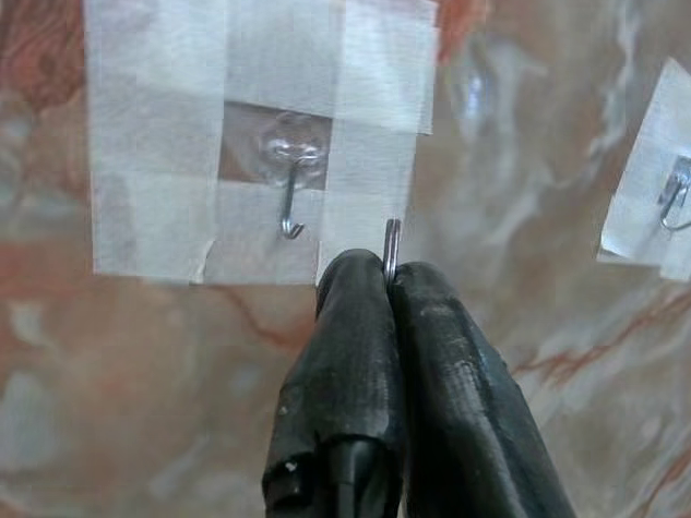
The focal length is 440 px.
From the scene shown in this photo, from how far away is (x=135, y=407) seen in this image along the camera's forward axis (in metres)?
0.151

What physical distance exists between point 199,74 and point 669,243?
0.259 meters

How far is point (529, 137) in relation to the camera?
0.179 meters

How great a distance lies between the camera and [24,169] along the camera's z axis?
0.384 ft

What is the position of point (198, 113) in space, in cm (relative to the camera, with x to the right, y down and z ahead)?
(-4.3, -4.2, 12.8)

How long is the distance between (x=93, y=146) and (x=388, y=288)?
0.093m

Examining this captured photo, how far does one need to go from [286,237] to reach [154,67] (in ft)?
0.212

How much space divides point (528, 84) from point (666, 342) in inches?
8.71

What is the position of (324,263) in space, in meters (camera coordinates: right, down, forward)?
(-0.008, 0.002, 0.162)

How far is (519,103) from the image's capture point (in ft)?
0.560

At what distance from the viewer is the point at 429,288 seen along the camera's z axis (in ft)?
0.257

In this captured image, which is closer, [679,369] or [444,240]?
[444,240]

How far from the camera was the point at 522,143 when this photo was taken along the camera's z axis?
17.8 cm

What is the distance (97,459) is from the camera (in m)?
0.150

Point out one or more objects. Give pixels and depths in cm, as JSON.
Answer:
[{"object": "hook", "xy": [289, 204], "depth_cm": 15.0}]

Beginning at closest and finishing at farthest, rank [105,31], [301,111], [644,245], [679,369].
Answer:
[105,31], [301,111], [644,245], [679,369]

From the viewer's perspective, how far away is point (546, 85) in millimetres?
173

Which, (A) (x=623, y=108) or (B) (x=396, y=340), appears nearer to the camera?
(B) (x=396, y=340)
